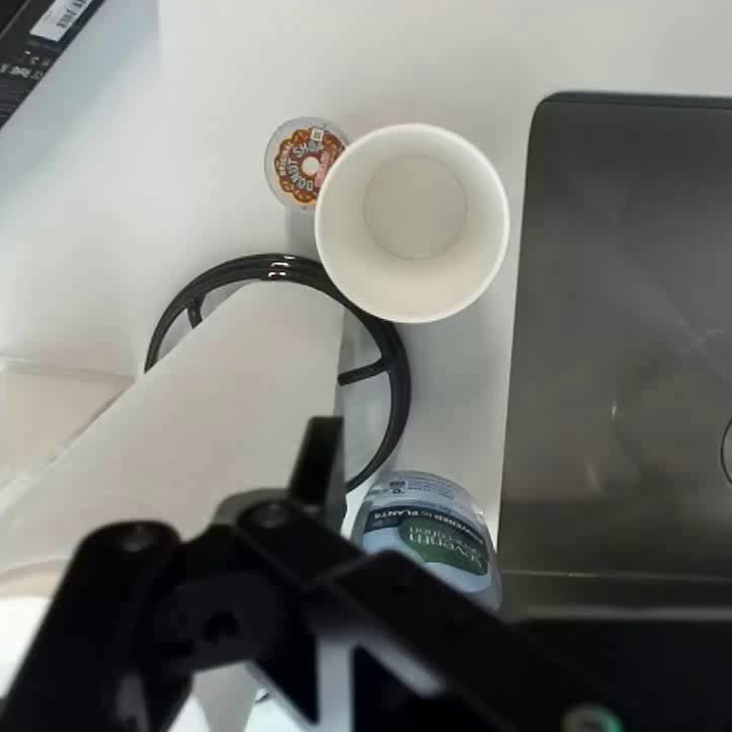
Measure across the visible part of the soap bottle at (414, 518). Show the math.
Real span: about 8.7 cm
Edges: (365, 496), (495, 555)
Span in the image = sqrt((495 - 365)^2 + (555 - 496)^2) = 143 px
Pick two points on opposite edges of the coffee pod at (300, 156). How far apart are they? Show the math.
Real span: about 4.8 cm
Edges: (279, 199), (320, 119)
Span in the image = sqrt((320 - 279)^2 + (199 - 119)^2) = 90 px
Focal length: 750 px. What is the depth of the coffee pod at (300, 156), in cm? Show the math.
Depth = focal length * real span / span in the image = 750 * 4.8 / 90 = 40.0 cm
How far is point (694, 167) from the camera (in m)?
0.605
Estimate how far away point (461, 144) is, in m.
0.331
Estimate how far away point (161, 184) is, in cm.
44.9
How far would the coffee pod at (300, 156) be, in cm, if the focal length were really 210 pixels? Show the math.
Depth = focal length * real span / span in the image = 210 * 4.8 / 90 = 11.2 cm
